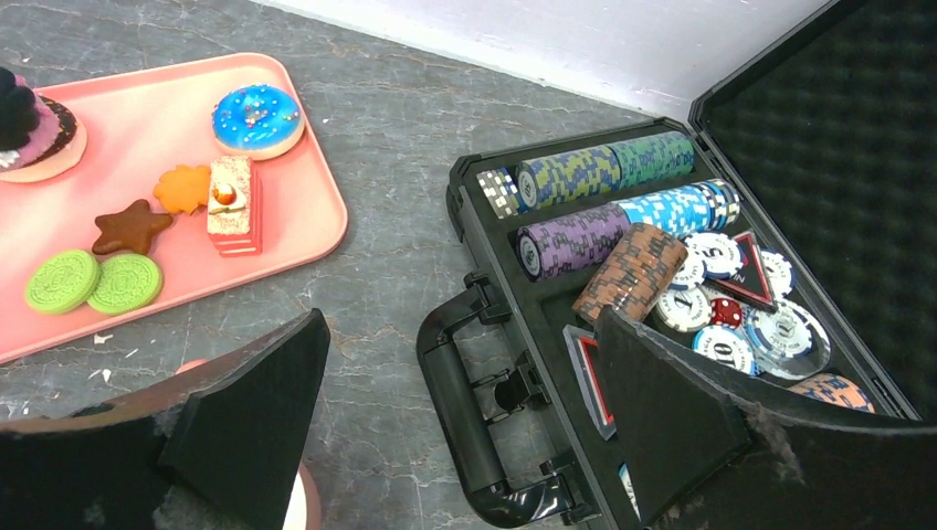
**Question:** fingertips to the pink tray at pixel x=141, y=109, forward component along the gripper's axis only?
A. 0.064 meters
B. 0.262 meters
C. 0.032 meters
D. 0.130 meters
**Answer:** B

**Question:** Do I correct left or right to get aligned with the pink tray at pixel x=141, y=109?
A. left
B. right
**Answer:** A

